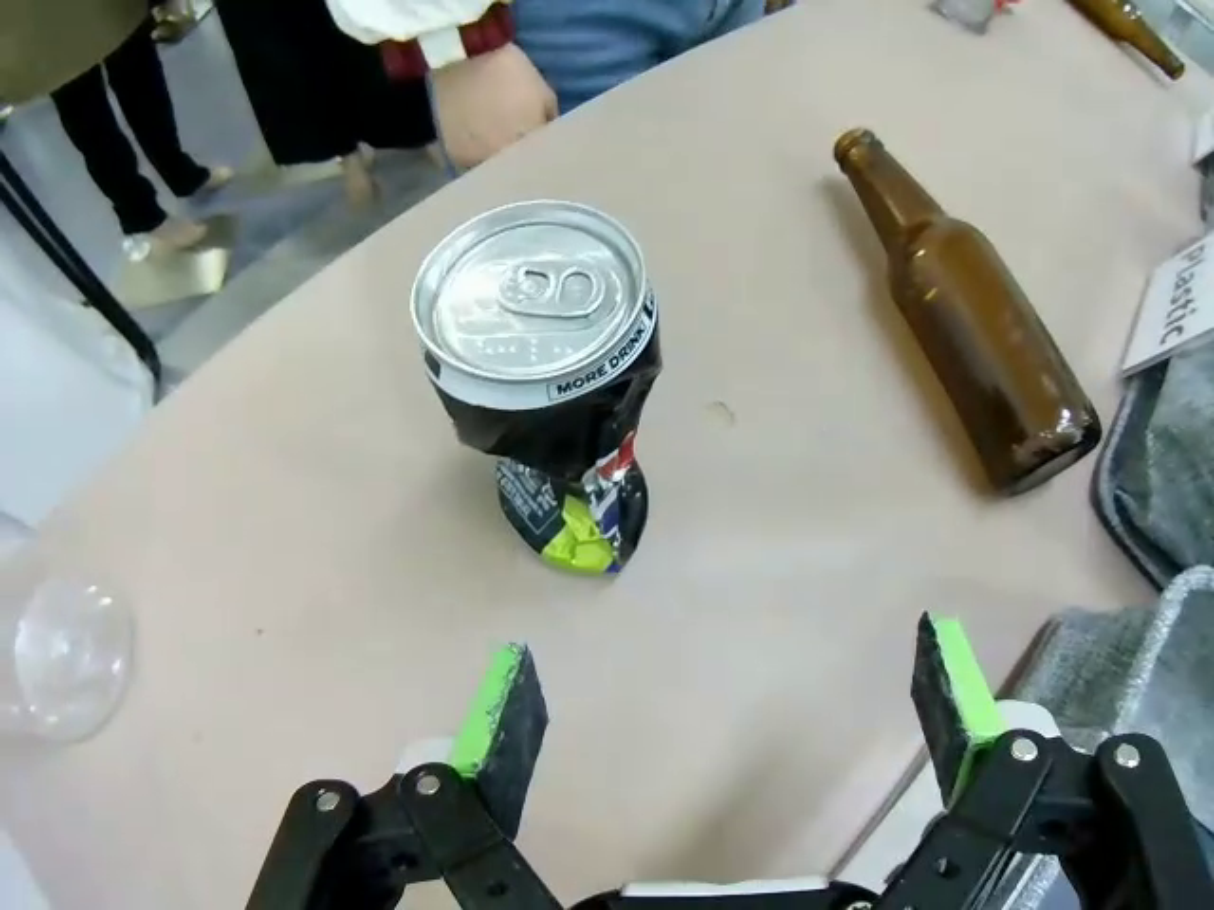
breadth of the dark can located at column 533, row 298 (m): 0.049
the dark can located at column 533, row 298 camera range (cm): 14.8
